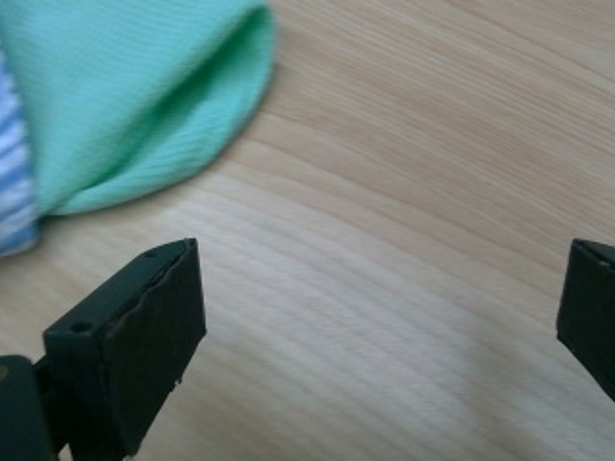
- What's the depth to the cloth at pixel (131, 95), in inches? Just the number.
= 5.8
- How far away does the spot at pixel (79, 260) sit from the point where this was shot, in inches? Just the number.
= 5.4
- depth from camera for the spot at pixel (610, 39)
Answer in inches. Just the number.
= 6.3
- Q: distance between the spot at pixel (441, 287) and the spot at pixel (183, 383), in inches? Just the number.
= 3.1
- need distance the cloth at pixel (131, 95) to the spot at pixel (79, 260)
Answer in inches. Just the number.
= 2.3
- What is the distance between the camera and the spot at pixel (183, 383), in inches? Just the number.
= 4.7
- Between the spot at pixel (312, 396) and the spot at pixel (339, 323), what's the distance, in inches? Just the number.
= 0.8
